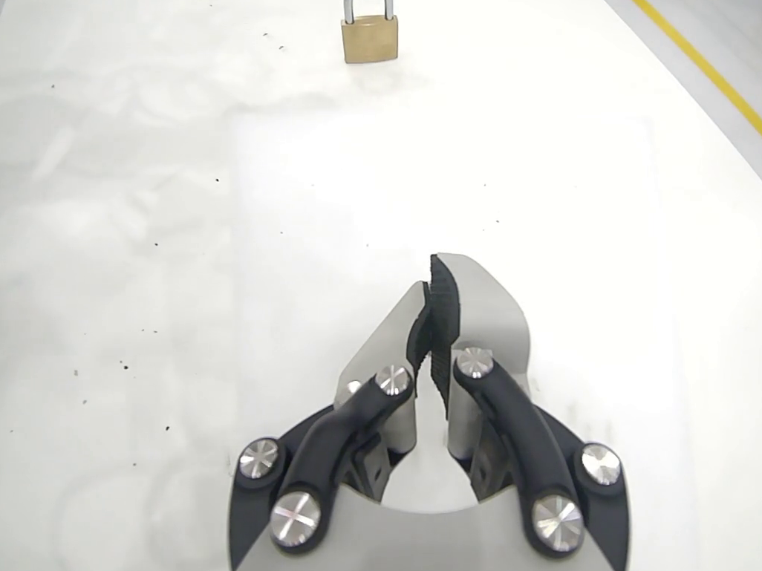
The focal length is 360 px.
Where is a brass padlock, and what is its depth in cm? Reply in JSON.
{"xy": [369, 38], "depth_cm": 28.2}
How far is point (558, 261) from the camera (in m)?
0.235
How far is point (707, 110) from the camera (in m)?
1.518
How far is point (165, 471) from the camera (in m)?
0.164
